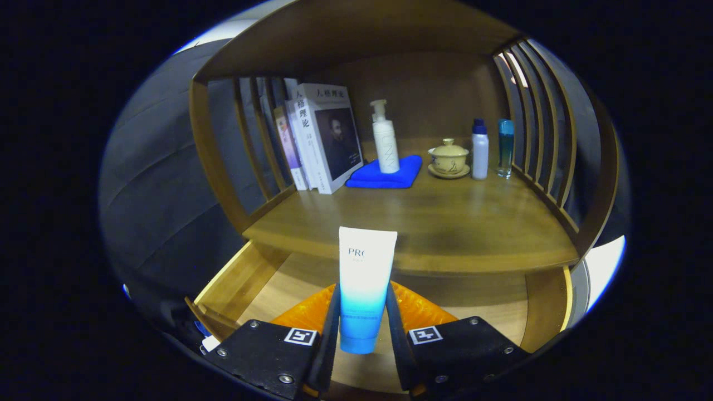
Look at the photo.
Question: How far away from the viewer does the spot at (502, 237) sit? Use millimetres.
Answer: 165

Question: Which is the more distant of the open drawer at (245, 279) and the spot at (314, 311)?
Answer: open drawer at (245, 279)

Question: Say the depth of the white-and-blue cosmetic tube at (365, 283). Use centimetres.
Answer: 11.5

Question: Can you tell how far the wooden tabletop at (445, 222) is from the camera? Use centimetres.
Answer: 21.9

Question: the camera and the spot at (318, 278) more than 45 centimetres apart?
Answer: No

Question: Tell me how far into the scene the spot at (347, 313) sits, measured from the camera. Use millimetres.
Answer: 115

